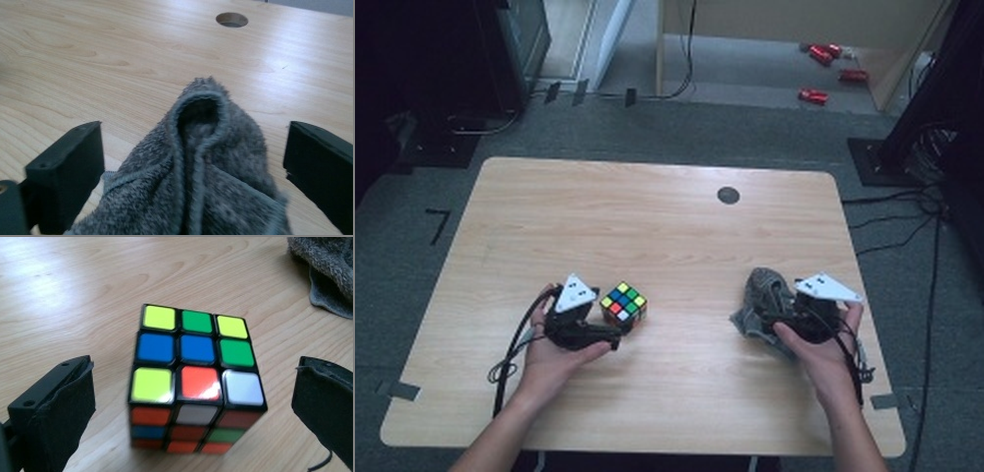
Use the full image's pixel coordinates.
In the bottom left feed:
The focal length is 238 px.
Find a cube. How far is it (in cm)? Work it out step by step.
Location: (194, 375)
Opposite edges: (131, 374), (262, 394)
Span in pixels = √((262 - 131)² + (394 - 374)²) = 133 px
Physical span ≈ 5.1 cm
Distance = focal length × physical span / span in pixels = 238 × 5.1 / 133 = 9.1 cm
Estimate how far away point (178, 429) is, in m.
0.11
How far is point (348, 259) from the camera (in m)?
0.23
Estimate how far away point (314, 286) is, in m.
0.25
